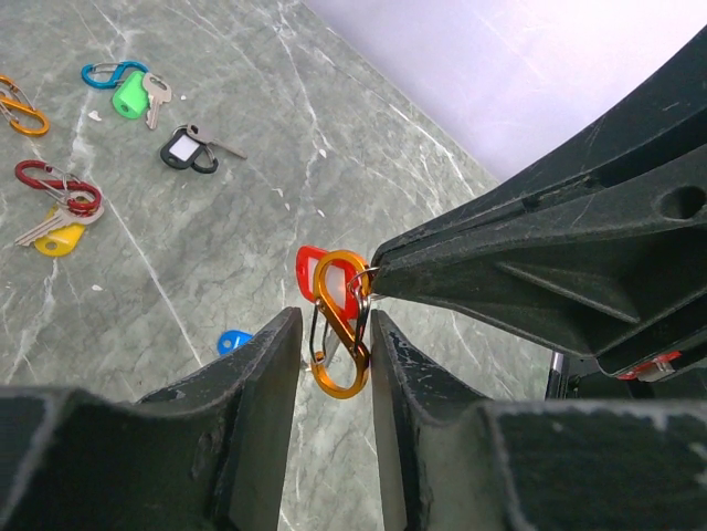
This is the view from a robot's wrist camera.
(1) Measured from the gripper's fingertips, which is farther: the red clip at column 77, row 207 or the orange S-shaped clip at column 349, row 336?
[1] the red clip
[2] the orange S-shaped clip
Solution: [1] the red clip
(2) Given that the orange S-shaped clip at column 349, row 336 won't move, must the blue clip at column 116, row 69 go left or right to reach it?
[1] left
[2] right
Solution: [2] right
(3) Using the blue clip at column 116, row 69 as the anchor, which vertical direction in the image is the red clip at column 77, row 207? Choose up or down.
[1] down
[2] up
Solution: [1] down
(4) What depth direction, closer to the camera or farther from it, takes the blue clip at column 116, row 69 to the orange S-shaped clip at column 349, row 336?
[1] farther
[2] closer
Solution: [2] closer
